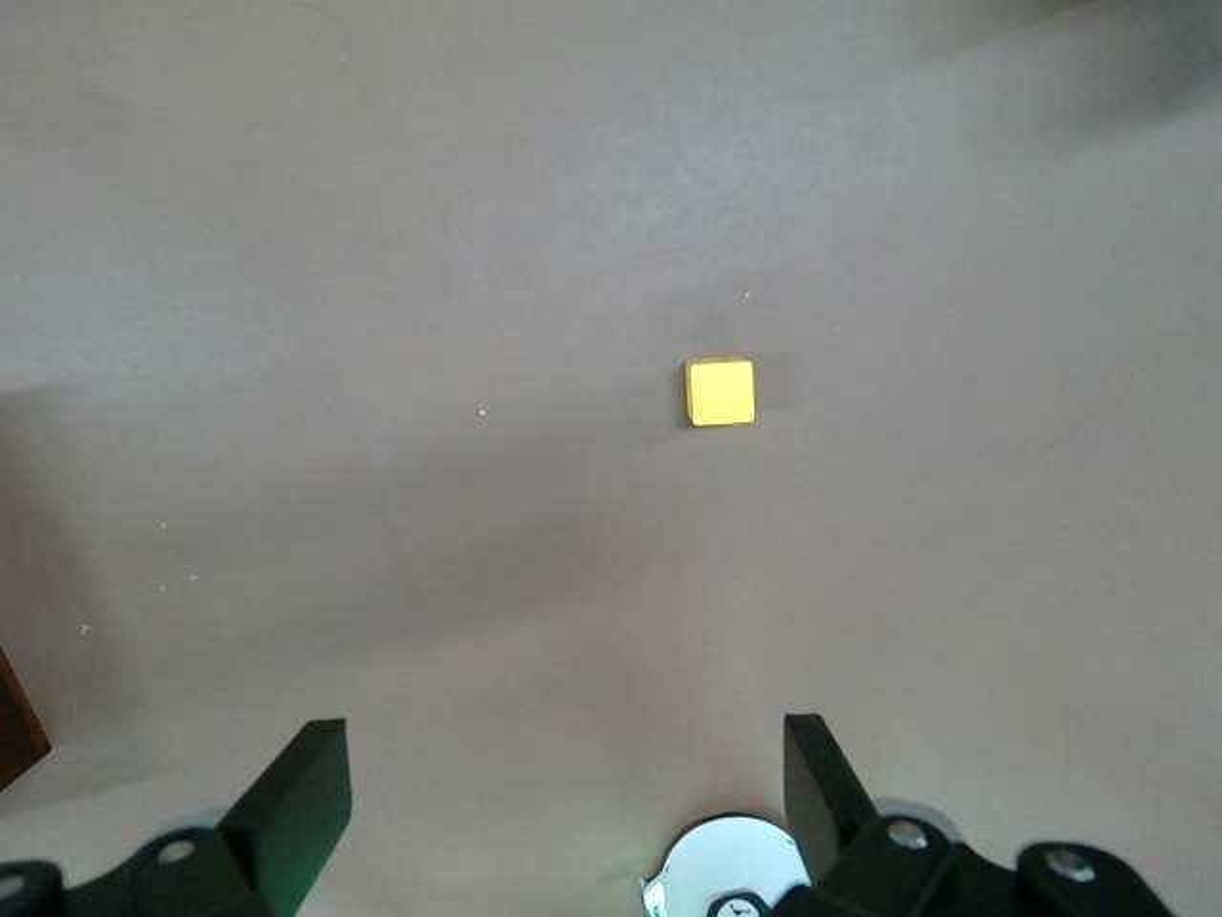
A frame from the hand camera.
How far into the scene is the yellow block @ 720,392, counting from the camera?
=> 59.1 centimeters
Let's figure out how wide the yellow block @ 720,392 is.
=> 5.6 centimeters
